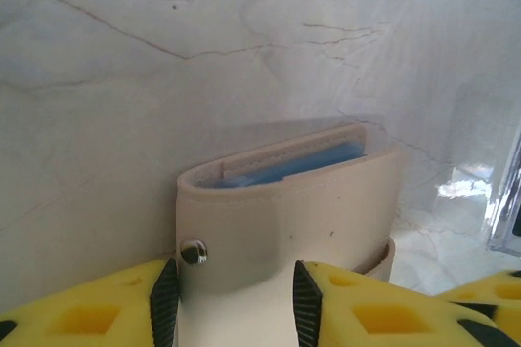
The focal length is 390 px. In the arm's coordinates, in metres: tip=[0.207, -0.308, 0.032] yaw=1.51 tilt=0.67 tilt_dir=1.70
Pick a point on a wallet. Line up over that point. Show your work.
Wallet: at (287, 213)
Going straight down, the gripper lands at: (236, 281)
Offset right in the image ≈ 0.013 m
Offset up in the image ≈ 0.015 m
Image right, in the arm's axes = (cos(yaw), sin(yaw)) = (cos(1.51), sin(1.51)) = (0.061, 0.998)
Image up, in the arm's axes = (-sin(yaw), cos(yaw)) = (-0.998, 0.061)
Move = offset right × image right + offset up × image up = 0.013 × (0.061, 0.998) + 0.015 × (-0.998, 0.061) = (-0.014, 0.014) m
Target = tip + move = (0.207, -0.308) + (-0.014, 0.014) = (0.193, -0.294) m
Length of the move = √((-0.014)² + 0.014²) = 0.01980 m
Lined up already (within 0.02 m)? 0.01980 < 0.02, so yes
